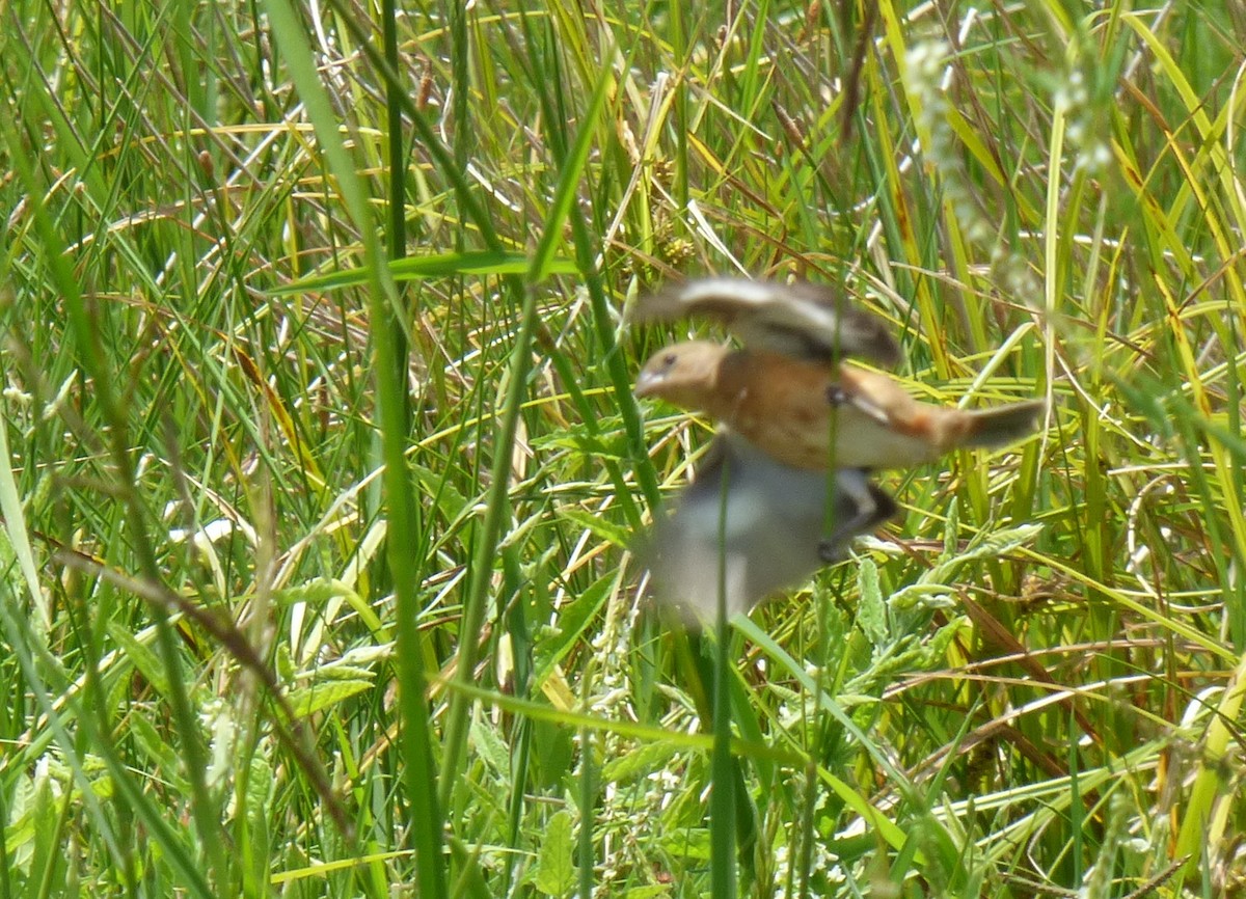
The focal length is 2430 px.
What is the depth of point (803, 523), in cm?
63.3
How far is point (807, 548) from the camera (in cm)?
62.4
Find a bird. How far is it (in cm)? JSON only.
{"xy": [821, 407], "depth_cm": 61.6}
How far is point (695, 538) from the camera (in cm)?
61.8
